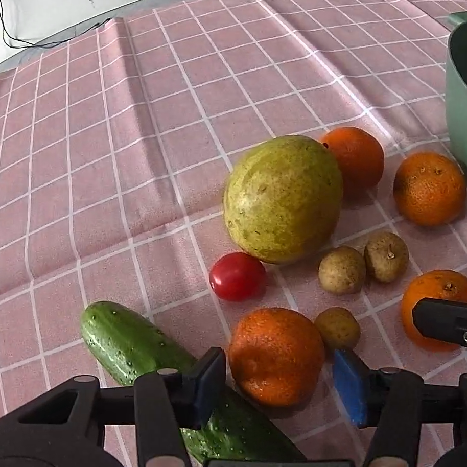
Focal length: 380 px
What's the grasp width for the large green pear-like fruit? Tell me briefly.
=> That'd be about 60mm.
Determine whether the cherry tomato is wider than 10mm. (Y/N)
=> Y
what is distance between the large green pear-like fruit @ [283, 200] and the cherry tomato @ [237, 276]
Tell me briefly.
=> The distance is about 46mm.
